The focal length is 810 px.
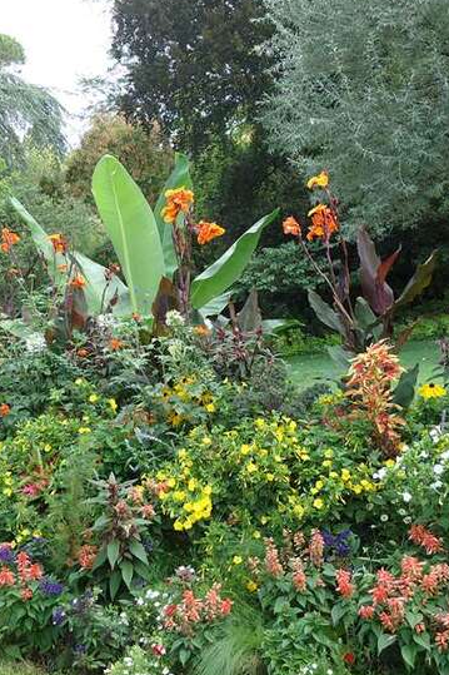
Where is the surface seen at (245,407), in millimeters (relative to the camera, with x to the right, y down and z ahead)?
(95, 313, 3638)

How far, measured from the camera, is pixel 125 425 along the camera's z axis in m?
3.66

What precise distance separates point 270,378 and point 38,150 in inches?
639

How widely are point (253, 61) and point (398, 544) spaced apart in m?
14.6

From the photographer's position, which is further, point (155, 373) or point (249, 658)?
point (155, 373)

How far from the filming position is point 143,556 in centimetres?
304

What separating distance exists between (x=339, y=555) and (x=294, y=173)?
13.5m

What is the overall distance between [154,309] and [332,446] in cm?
181

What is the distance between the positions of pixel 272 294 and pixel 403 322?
97.2 inches

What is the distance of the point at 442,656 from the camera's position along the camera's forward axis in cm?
256

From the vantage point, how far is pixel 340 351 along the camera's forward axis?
410 cm

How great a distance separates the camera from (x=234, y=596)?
9.74 ft

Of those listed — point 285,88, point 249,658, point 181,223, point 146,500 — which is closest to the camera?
point 249,658

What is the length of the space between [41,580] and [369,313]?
204cm

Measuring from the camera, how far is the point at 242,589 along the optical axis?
9.88 feet

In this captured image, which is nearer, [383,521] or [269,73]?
[383,521]

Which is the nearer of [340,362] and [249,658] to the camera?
[249,658]

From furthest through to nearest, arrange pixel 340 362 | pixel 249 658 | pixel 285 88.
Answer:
pixel 285 88 > pixel 340 362 > pixel 249 658

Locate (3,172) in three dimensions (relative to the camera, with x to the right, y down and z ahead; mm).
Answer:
(-4275, -3188, 15704)

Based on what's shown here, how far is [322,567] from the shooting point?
2.93 metres

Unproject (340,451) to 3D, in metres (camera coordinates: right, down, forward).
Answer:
(0.45, 0.44, 3.18)

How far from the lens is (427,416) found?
3551 millimetres

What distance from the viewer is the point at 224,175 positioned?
16930mm
